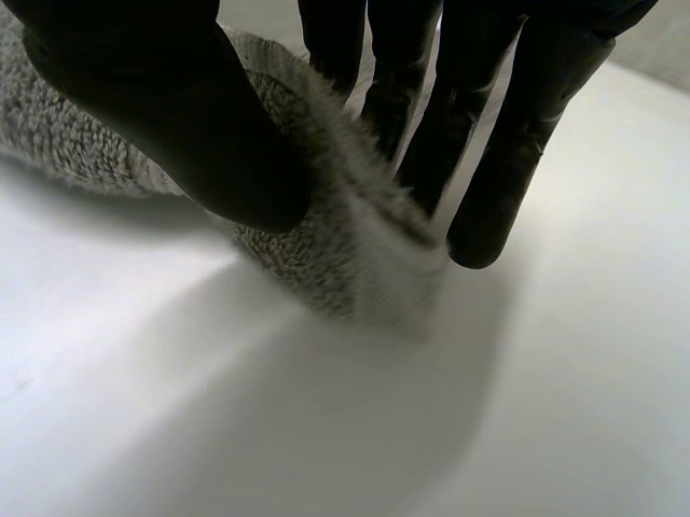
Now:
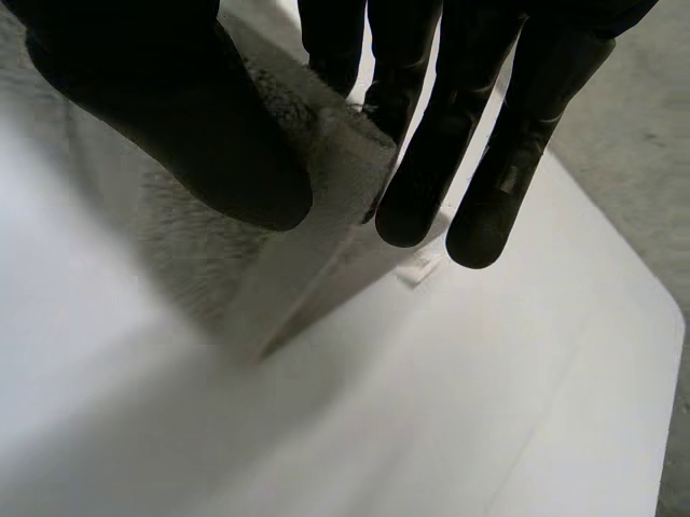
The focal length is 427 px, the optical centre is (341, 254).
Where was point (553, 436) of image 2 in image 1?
out of view
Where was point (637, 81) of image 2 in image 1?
out of view
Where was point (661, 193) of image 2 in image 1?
out of view
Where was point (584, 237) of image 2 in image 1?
out of view
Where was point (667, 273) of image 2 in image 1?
out of view
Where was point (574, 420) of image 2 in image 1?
out of view
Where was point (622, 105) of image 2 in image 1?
out of view
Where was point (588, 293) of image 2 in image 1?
out of view
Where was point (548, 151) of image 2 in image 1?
[676, 91]
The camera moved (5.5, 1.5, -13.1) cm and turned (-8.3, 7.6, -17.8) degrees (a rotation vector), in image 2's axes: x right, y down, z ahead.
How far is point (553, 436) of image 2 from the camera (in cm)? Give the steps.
Match in image 1: out of view, so can't triangulate
Depth: about 33.3 cm
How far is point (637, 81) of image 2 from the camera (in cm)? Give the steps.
Match in image 1: out of view, so can't triangulate
Depth: about 55.5 cm
